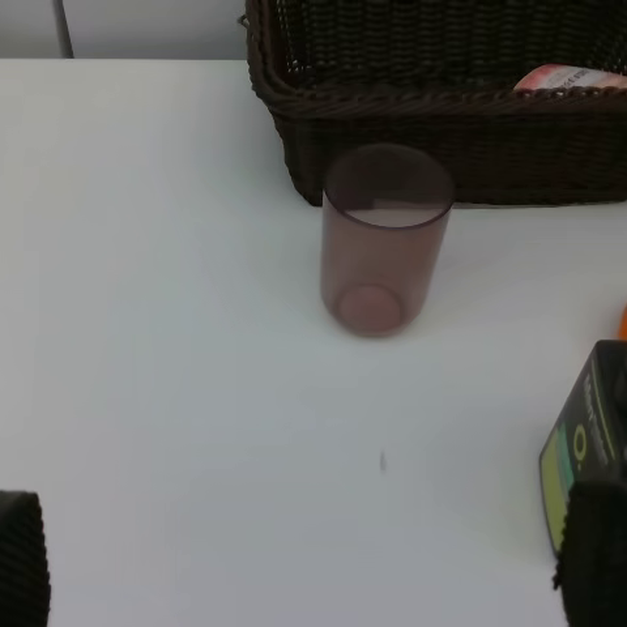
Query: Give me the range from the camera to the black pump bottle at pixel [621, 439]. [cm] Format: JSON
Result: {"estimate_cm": 30.6}
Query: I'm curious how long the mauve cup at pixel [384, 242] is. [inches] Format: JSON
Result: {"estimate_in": 4.3}
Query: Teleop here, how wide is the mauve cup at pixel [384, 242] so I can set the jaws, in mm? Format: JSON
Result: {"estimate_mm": 62}
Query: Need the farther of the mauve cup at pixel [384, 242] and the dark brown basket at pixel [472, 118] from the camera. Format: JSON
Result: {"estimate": "dark brown basket"}
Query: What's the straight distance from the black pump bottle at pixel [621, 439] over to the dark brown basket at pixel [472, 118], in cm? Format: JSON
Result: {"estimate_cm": 23.0}
